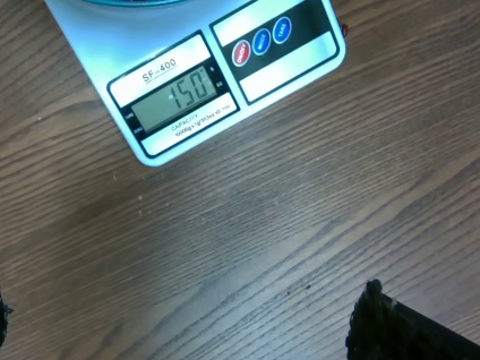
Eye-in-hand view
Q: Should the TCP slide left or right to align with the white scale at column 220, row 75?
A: right
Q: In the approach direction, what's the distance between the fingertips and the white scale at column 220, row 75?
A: ~16.7 centimetres
